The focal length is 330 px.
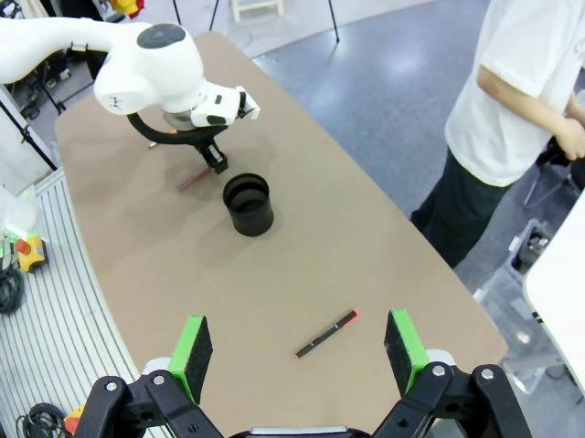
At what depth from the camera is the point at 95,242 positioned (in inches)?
25.27

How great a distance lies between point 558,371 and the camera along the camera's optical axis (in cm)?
126.2

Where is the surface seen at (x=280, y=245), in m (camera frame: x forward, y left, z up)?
(0.629, 0.023, -0.033)

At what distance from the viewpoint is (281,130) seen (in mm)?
745

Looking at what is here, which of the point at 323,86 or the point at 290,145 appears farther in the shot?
the point at 323,86

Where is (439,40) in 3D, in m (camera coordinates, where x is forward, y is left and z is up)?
(2.367, -1.269, 1.621)

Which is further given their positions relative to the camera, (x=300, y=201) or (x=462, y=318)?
(x=300, y=201)

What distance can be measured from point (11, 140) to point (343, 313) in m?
2.08

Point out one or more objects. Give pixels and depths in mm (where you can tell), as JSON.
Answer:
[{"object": "red-brown pen", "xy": [192, 179], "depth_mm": 695}, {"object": "black pen", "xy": [326, 335], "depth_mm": 549}, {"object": "pen holder", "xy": [248, 204]}]

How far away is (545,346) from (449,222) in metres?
1.07

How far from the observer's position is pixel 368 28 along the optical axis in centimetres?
241.7

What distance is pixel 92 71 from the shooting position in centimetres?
167.9

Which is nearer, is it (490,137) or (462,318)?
(462,318)

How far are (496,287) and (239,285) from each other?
1.33m

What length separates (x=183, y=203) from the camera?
0.67 metres

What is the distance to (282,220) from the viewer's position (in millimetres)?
651

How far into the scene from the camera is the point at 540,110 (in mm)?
503

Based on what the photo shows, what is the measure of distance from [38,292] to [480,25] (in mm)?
3898
